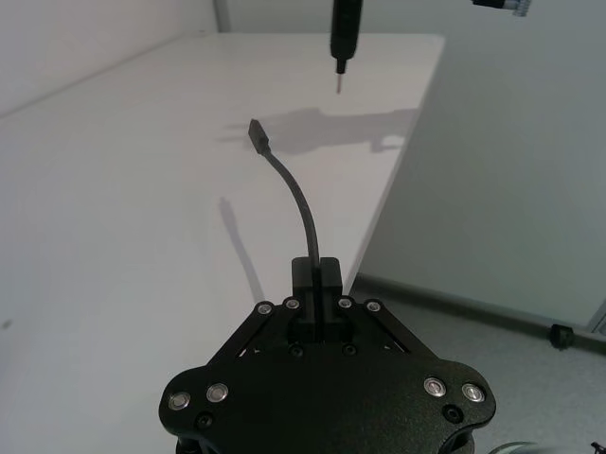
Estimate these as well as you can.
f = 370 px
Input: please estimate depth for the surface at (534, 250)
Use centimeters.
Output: 84.5
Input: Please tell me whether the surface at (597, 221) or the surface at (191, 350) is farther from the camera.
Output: surface at (597, 221)
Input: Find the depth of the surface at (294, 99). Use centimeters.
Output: 44.2
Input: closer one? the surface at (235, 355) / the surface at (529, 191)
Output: surface at (235, 355)
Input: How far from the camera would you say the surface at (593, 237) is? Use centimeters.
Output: 77.7
